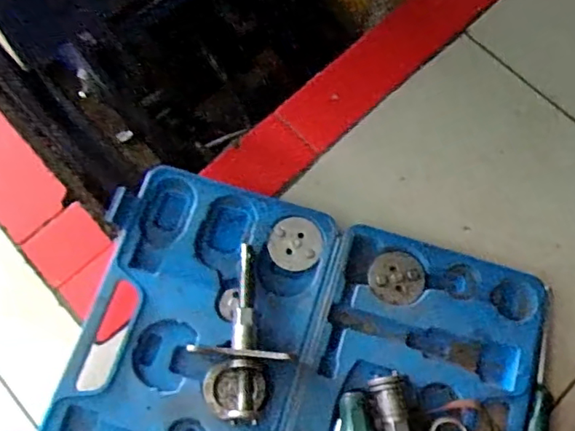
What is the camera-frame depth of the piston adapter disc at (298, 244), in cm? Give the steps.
Edges: (267, 243), (323, 243)
True size across the view ≈ 5.5 cm
Apparent size = 323 - 267 = 56 px
Focal length ≈ 570 px
Distance from the camera = focal length × true size / apparent size = 570 × 5.5 / 56 = 56.0 cm
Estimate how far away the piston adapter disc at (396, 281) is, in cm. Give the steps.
Edges: (367, 278), (425, 278)
True size across the view ≈ 5.5 cm
Apparent size = 425 - 367 = 58 px
Distance from the camera = focal length × true size / apparent size = 570 × 5.5 / 58 = 54.1 cm
